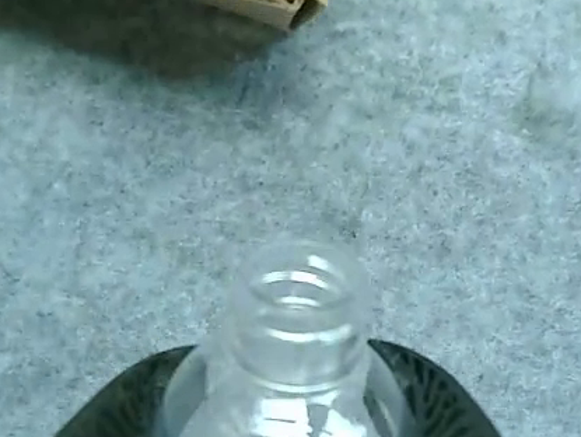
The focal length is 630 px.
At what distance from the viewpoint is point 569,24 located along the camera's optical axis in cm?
18.3

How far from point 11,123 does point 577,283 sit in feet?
0.56

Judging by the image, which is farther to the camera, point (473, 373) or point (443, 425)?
point (473, 373)

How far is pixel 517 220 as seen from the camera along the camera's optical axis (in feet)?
0.62

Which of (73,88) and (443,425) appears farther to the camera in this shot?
(73,88)

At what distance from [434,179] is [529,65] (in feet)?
0.14

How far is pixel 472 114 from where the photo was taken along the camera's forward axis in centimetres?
18.3

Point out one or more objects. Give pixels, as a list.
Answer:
- clear bottle (287, 394)

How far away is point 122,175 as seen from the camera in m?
0.18

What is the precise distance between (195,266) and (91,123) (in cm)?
4.8

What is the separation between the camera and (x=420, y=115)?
0.18 metres

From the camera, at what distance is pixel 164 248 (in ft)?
0.59

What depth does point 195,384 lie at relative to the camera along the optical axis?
0.12 metres

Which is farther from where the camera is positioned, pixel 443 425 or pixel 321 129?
pixel 321 129

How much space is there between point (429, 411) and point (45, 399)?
0.13 metres

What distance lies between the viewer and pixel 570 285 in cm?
19.2

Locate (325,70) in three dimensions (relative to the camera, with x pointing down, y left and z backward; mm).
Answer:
(-41, -10, -178)

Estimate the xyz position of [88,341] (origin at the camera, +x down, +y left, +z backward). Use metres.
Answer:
(0.035, 0.058, -0.182)
